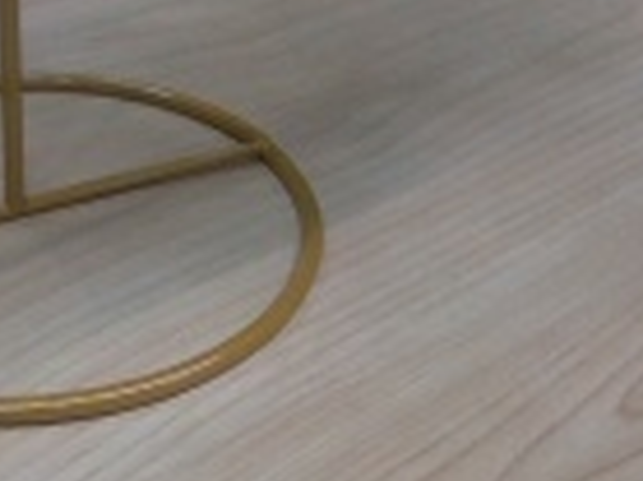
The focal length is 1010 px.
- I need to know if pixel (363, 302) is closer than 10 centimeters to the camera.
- no
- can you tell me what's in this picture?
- a blurry close-up shows part of a gold-coloured round base with a crossbar and an upright post, sitting on a pale wood-grain surface.
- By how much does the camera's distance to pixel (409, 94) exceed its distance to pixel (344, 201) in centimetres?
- 6.1 centimeters
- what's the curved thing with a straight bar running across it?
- it looks like the round base of some kind of stand, with a post going up from it.
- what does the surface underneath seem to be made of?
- it looks like wood or a wood-effect laminate, with a pale greyish grain.
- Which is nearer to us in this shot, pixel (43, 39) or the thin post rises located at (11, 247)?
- the thin post rises located at (11, 247)
